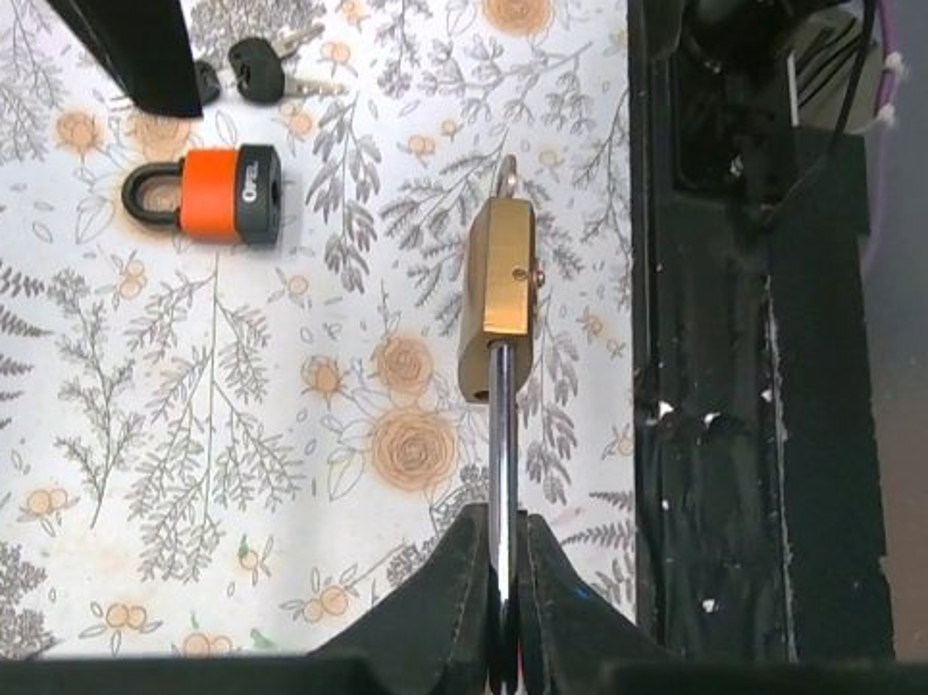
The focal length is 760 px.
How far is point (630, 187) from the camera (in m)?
0.406
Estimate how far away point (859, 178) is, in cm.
42.9
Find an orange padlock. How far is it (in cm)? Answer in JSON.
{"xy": [233, 183], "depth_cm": 34.8}
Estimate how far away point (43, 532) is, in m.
0.325
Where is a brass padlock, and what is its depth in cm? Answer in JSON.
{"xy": [503, 280], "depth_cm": 12.1}
